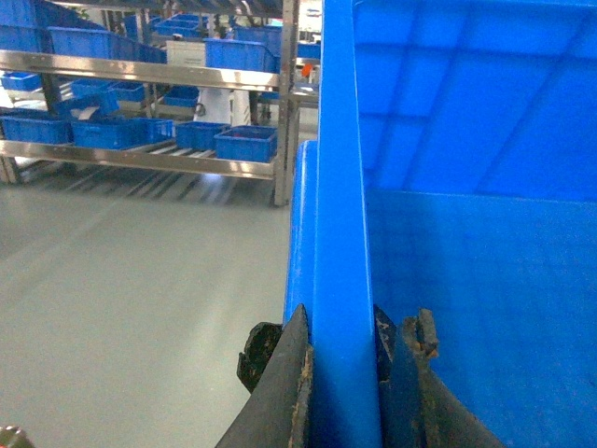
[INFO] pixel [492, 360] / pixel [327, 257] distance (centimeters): 20.0
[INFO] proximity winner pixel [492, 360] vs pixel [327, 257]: pixel [327, 257]
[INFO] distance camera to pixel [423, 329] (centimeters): 7.9
